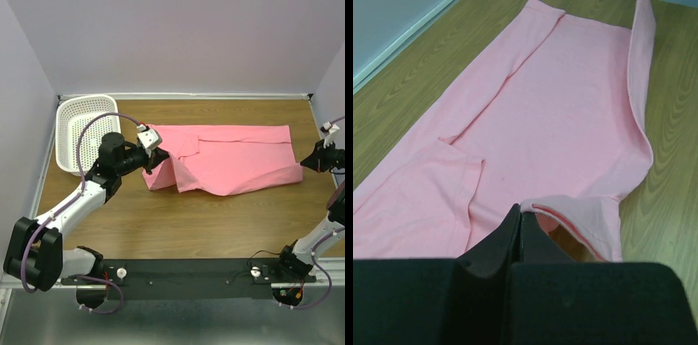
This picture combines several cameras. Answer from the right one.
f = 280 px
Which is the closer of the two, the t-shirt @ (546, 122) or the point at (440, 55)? The t-shirt @ (546, 122), I think.
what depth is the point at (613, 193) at The depth is 0.348 meters.
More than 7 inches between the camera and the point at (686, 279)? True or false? True
